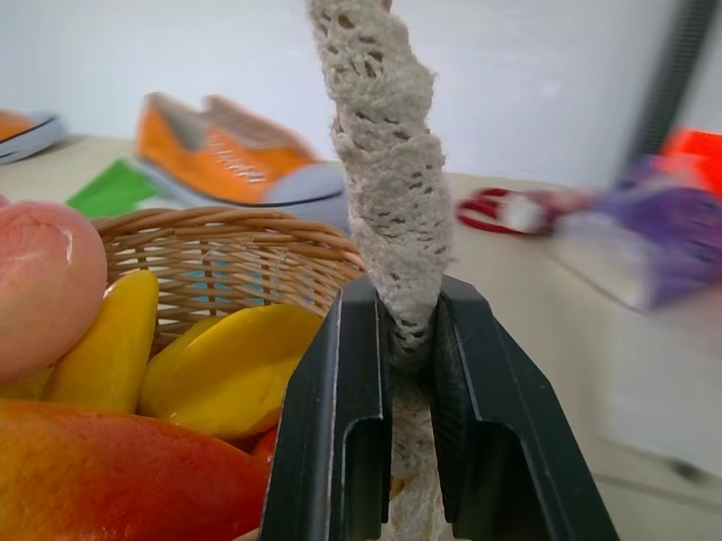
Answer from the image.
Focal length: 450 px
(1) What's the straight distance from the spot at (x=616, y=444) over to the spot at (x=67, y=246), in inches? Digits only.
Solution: 10.6
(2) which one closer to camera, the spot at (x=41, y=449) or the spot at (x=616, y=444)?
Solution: spot at (x=41, y=449)
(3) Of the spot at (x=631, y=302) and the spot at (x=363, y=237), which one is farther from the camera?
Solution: spot at (x=631, y=302)
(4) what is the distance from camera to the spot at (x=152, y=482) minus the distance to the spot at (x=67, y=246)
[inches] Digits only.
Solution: -2.1
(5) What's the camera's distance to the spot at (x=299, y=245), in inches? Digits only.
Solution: 9.1
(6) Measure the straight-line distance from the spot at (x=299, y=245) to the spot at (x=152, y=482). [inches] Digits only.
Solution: 5.5
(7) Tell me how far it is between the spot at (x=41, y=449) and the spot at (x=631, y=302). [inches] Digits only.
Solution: 14.0
